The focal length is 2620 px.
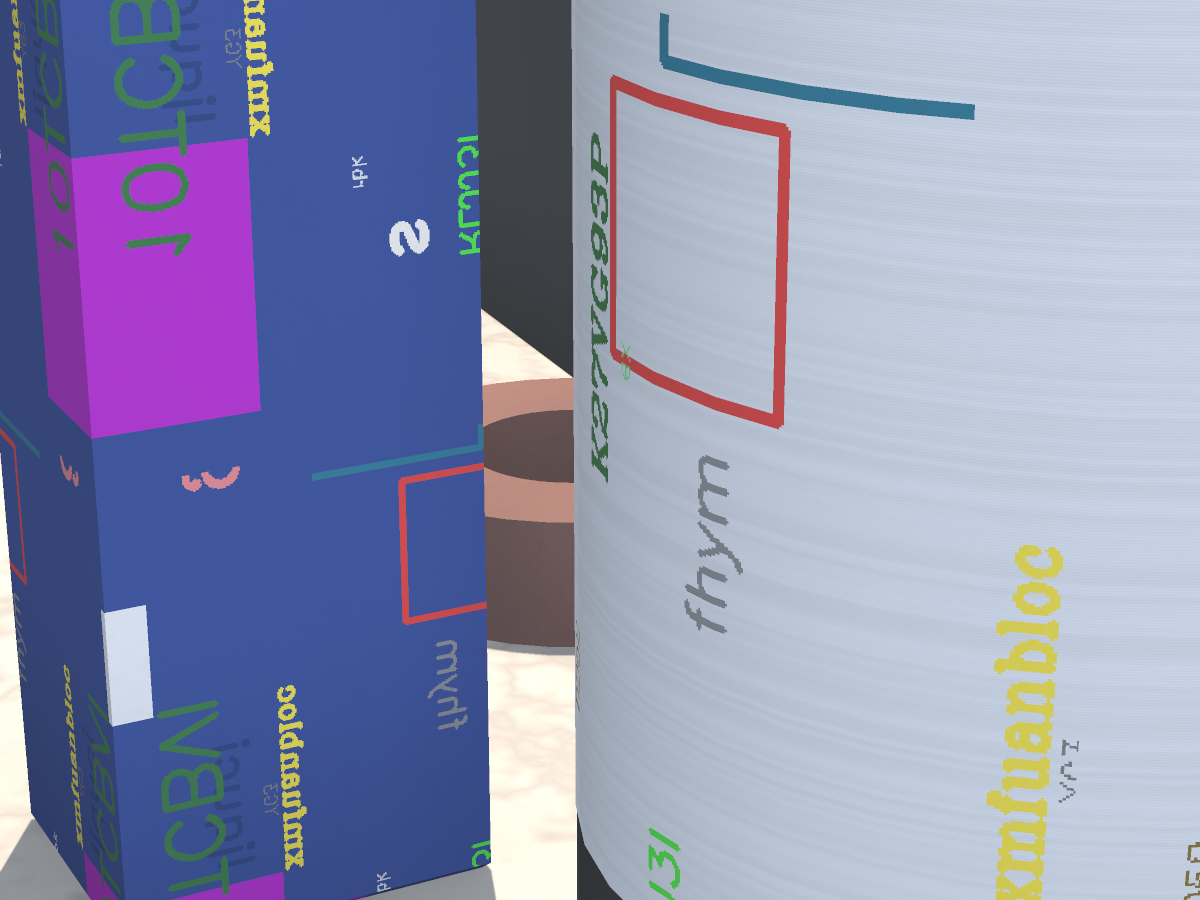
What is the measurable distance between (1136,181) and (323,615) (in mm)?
136

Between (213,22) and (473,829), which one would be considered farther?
(473,829)

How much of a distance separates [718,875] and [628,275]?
0.049 metres

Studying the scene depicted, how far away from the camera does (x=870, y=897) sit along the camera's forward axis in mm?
203

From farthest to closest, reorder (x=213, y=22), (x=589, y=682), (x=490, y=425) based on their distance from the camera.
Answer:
(x=490, y=425) > (x=213, y=22) > (x=589, y=682)

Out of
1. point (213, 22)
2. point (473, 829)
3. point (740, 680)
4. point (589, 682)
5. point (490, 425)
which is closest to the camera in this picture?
point (740, 680)

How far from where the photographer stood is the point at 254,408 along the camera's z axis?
279 mm

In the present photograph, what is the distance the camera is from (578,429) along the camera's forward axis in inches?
8.89

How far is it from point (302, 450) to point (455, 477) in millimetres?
19

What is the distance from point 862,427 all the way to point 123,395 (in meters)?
0.106

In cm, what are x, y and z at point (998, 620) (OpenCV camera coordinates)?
(2.9, 1.2, 19.2)

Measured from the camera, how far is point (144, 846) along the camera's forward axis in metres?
0.289

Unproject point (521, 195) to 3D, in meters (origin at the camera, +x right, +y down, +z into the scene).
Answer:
(-0.015, -0.048, 0.496)

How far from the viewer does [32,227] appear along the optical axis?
278 millimetres

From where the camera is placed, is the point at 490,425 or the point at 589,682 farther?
the point at 490,425

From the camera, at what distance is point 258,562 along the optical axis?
0.935 ft

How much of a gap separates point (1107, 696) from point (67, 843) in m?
0.157

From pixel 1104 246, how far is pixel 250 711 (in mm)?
139

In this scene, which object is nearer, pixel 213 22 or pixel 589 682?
pixel 589 682

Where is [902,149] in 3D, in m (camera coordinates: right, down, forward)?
(0.021, -0.021, 0.183)

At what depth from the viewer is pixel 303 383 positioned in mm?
281

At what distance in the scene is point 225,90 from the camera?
0.875ft

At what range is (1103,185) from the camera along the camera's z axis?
17.9 centimetres
